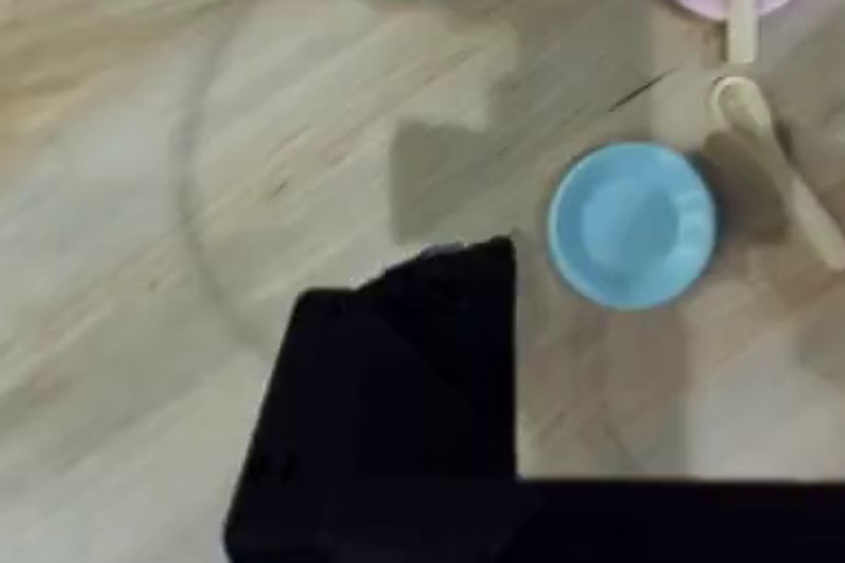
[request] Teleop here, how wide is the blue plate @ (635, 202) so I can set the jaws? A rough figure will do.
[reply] About 8 cm, judging by the image.
